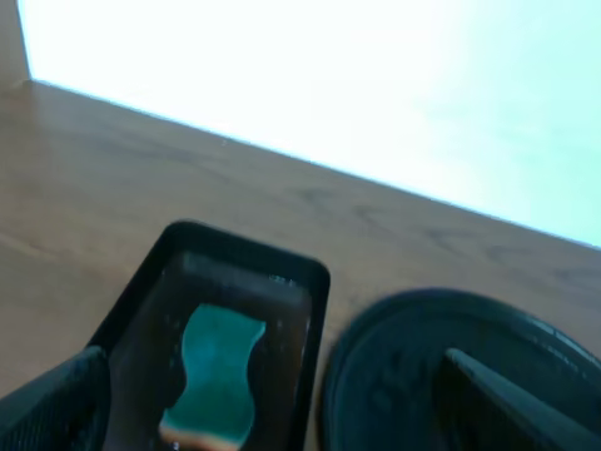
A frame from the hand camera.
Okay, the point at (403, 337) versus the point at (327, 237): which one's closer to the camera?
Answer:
the point at (403, 337)
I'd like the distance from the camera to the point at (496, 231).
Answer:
roughly 65.7 centimetres
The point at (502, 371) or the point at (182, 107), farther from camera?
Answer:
the point at (182, 107)
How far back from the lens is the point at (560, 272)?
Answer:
roughly 61.4 centimetres
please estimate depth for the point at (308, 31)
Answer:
roughly 54.7 centimetres
